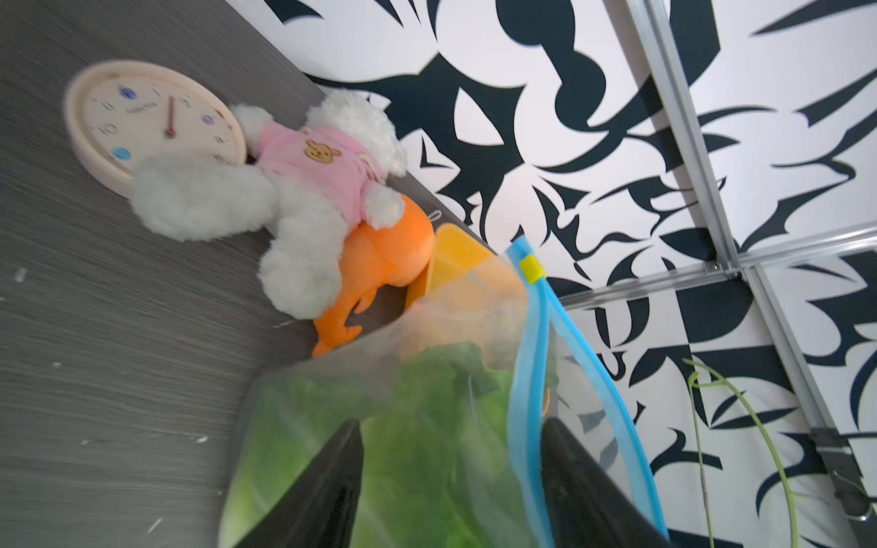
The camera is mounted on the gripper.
Prompt: How big is the sideways gap from the hand to the orange plush at (x=393, y=252), and which way? Use centimetres.
Response: About 6.7 centimeters left.

